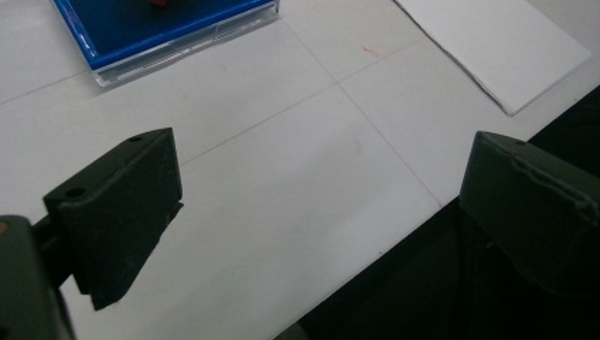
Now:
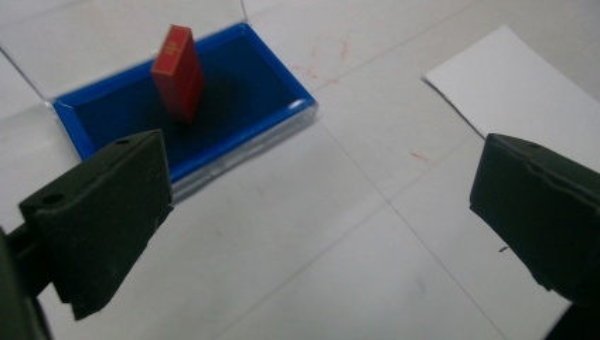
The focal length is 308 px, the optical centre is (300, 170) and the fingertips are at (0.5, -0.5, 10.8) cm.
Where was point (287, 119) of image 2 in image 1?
[252, 9]
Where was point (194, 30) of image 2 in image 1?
out of view
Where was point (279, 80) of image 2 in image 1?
out of view
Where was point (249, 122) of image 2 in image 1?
[216, 9]
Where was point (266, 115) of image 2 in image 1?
[232, 5]
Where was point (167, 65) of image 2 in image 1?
out of view
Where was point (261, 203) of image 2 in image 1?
[223, 77]
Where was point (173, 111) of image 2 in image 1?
out of view
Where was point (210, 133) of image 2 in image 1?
[181, 16]
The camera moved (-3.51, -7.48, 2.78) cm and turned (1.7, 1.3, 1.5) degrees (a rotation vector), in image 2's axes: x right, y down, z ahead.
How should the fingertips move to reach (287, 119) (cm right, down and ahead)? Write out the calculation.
In image 1: (252, 9)
Lens distortion: small
Without the rotation = (252, 9) rotated by (-1.7, -1.3, -1.5) degrees = (242, 21)
Parallax in y = 21 - 119 = -98 px
Pixels from centre = 21 - 170 = -149 px
Depth = (focal length * move down - pixels from centre * move ahead) / parallax = (308 * (-7.48) - (-149) * 2.78) / (-98) = (-2303.84 - (-414.22)) / (-98) = -1889.62 / (-98) = 19.3 cm
Right of the camera = (x - centre x) * depth / focal length = (287 - 300) * 19.3 / 308 = -0.8 cm
Down from the camera = (y - centre y) * depth / focal length = (119 - 170) * 19.3 / 308 = -3.2 cm
From the fingertips = (right, down, depth) - fingertips = (-0.8, -3.2, 19.3) - (0.5, -0.5, 10.8) = (-1.3, -2.7, 8.5) cm
If I closed now, would that point be between the fingertips? no
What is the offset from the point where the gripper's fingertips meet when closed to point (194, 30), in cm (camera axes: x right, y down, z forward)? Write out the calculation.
In image 1: out of view, so can't triangulate
Estimated depth ≈ 23.2 cm
Right of the camera = (x - centre x) * depth / focal length = (194 - 300) * 23.2 / 308 = -8.0 cm
Down from the camera = (y - centre y) * depth / focal length = (30 - 170) * 23.2 / 308 = -10.5 cm
From the fingertips = (right, down, depth) - fingertips = (-8.0, -10.5, 23.2) - (0.5, -0.5, 10.8) = (-8.5, -10.0, 12.4) cm
If I closed now, would that point be between the fingertips? no
